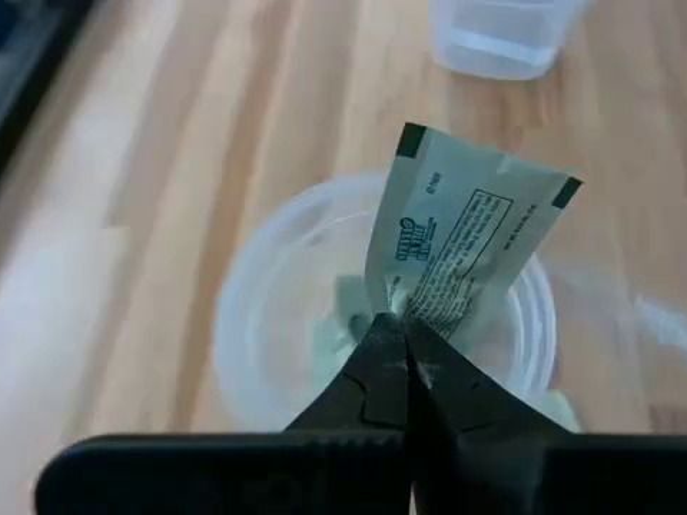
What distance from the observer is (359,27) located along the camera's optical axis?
295 mm

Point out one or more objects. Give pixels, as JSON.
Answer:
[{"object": "bin", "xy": [259, 309]}]

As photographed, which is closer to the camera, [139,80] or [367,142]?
[367,142]

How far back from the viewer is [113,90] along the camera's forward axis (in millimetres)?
294

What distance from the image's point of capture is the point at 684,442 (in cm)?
3.4

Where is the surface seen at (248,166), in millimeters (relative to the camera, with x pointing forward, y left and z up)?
(253, 51, 49)

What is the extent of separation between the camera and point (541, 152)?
234 millimetres

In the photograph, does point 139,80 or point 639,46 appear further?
point 139,80

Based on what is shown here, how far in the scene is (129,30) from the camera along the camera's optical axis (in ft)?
1.053

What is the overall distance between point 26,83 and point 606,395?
350 mm

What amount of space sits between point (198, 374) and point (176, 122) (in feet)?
0.500

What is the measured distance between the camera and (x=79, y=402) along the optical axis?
20.4cm

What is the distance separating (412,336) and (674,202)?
7.54 inches

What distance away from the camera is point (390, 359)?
81 mm

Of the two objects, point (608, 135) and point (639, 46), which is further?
point (639, 46)

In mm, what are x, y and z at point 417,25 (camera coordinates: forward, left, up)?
(290, -47, 146)

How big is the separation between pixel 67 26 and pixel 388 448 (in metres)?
0.372

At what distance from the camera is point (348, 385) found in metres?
0.071
